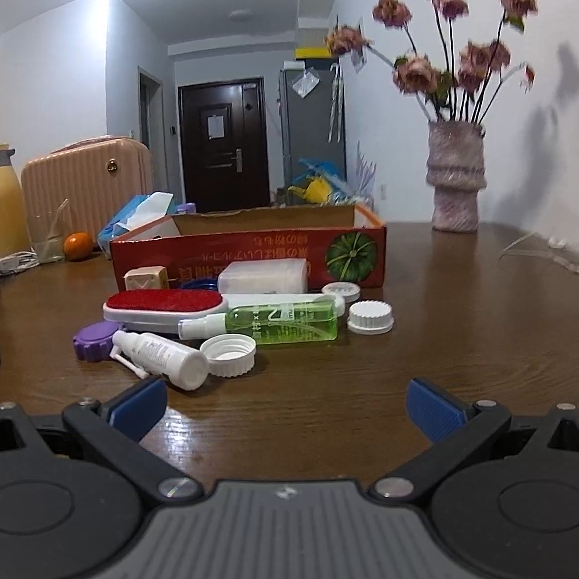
For someone standing across from the camera and looking straight back at it, is the green bottle at [285, 323] to the left or right of the vase?
right
Someone says the green bottle at [285, 323] is farther from the camera than the vase. Are they right?
no
Which edge should a side-to-side scan start from, right or left, if the green bottle at [285, 323] is meant to come ahead of the vase?
left
Rebuilding this photo as paper cutout layers, should the vase be placed behind the white cap at [370, 318]?
yes
